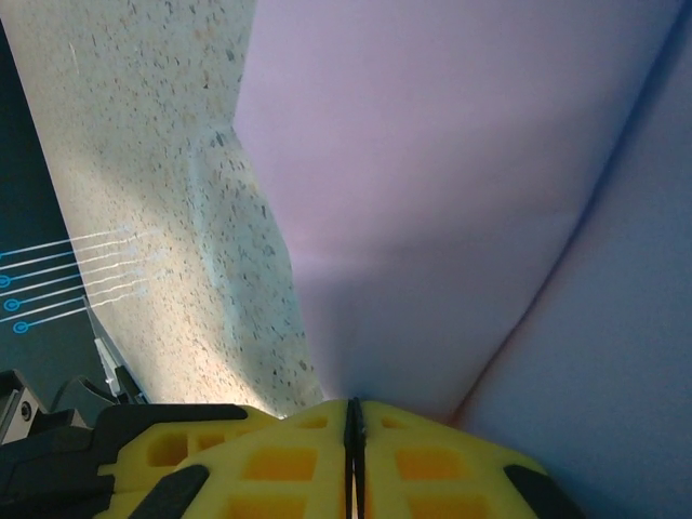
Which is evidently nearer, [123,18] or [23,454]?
[23,454]

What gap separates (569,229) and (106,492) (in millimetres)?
113

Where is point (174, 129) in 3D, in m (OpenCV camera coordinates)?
(-0.065, -0.050, 0.158)

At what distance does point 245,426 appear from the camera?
0.400 feet

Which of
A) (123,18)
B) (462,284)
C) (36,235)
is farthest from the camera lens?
(36,235)

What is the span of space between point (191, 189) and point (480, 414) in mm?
131

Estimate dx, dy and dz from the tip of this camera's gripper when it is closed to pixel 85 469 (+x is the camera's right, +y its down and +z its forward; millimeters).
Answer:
(-64, 15, 7)

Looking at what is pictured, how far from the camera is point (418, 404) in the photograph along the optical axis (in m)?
0.09

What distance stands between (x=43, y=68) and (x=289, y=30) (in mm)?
379

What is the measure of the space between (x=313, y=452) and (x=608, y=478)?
4.5 cm

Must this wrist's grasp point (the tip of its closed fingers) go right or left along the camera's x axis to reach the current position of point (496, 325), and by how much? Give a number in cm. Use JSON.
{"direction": "right", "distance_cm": 2.3}

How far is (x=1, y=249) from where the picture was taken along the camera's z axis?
0.56 metres

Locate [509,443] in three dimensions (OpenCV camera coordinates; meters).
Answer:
(0.029, 0.032, 0.075)

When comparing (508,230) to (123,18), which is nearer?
(508,230)

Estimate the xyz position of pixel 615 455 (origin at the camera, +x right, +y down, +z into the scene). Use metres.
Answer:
(0.039, 0.028, 0.061)

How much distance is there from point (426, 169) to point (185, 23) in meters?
0.10

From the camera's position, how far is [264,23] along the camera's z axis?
0.09m

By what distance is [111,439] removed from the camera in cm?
10.8

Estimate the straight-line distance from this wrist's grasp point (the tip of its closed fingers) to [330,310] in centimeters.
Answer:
2.5

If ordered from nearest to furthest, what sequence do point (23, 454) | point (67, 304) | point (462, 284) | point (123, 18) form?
point (462, 284) < point (23, 454) < point (123, 18) < point (67, 304)

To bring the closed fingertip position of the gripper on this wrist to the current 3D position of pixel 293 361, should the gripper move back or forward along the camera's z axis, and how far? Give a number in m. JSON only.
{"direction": "forward", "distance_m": 0.042}

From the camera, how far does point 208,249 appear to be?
0.17 metres

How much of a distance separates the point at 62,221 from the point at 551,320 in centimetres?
67.9

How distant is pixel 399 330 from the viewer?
0.08m

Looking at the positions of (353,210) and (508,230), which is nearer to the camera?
(508,230)

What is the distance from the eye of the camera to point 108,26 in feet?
0.60

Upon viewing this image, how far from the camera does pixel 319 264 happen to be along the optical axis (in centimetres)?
9.6
